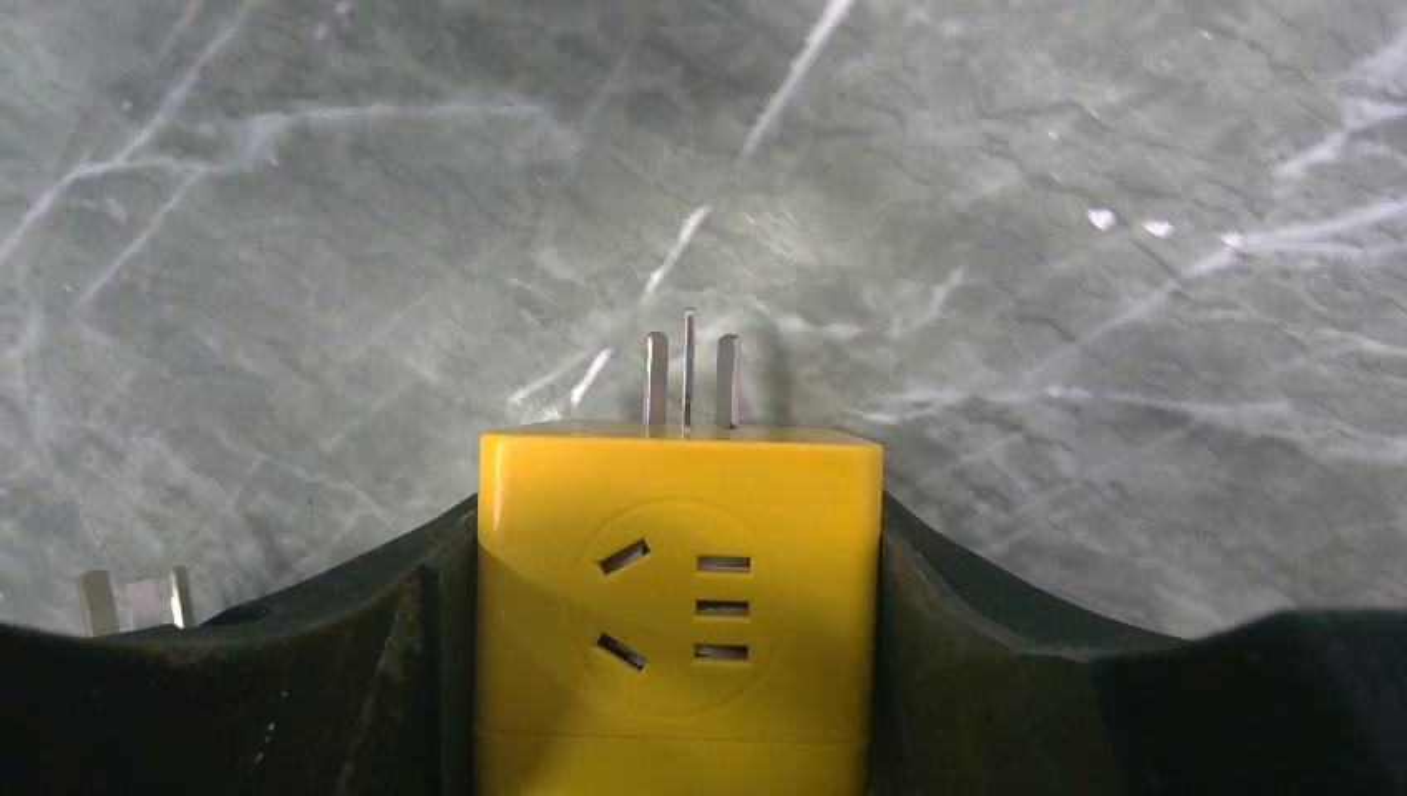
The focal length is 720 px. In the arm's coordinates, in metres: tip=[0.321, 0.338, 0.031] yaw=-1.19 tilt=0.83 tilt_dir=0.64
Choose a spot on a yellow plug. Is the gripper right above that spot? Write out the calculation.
Yellow plug: pixel (681, 538)
Going straight down, the gripper lands at: (688, 484)
Offset right in the image ≈ 0.014 m
Offset up in the image ≈ 0.002 m
Image right, in the arm's axes = (cos(yaw), sin(yaw)) = (cos(-1.19), sin(-1.19)) = (0.372, -0.928)
Image up, in the arm's axes = (-sin(yaw), cos(yaw)) = (0.928, 0.372)
Move = offset right × image right + offset up × image up = 0.014 × (0.372, -0.928) + 0.002 × (0.928, 0.372) = (0.007, -0.012) m
Target = tip + move = (0.321, 0.338) + (0.007, -0.012) = (0.328, 0.326) m
Length of the move = √(0.007² + (-0.012)²) = 0.014 m
Lined up (within 0.02 m)? 0.014 < 0.02, so yes
